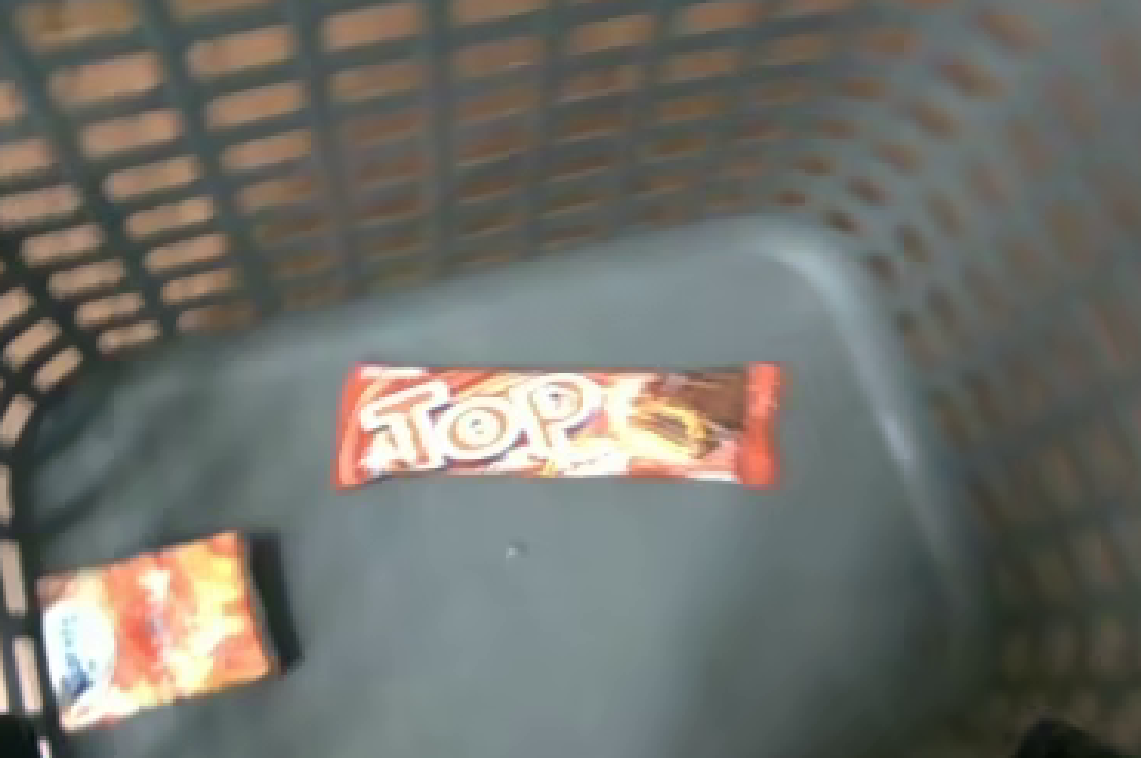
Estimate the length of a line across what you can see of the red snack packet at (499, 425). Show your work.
Real size ≈ 17.4 cm
Opposite edges: (340, 425), (772, 425)
Apparent size = 772 - 340 = 432 px
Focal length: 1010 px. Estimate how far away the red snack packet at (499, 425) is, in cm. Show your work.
Depth = focal length · real size / apparent size = 1010 · 17.4 / 432 = 40.7 cm
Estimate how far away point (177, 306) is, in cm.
37.4
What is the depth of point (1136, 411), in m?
0.32
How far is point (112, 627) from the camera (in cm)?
34.6
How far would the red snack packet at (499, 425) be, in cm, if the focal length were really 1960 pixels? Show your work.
Depth = focal length · real size / apparent size = 1960 · 17.4 / 432 = 78.9 cm
